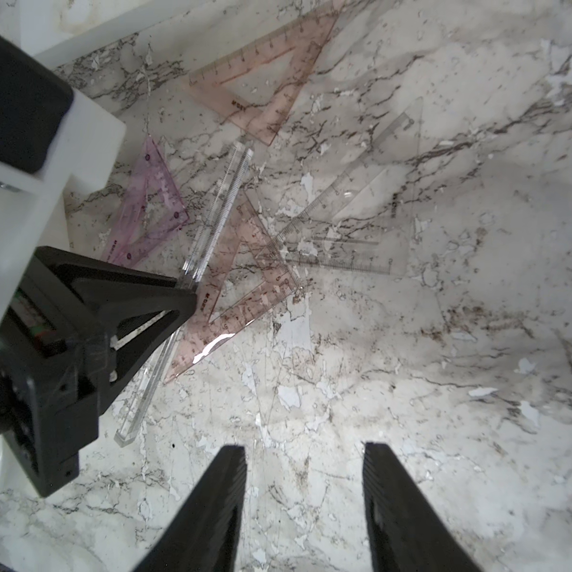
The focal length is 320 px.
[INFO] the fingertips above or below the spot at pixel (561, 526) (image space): above
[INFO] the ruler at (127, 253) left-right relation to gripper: left
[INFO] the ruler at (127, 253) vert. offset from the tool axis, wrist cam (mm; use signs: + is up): 2
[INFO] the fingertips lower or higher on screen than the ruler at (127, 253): lower
